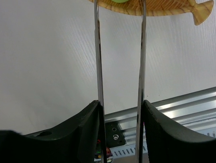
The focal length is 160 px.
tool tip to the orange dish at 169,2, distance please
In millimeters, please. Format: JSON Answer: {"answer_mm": 161}
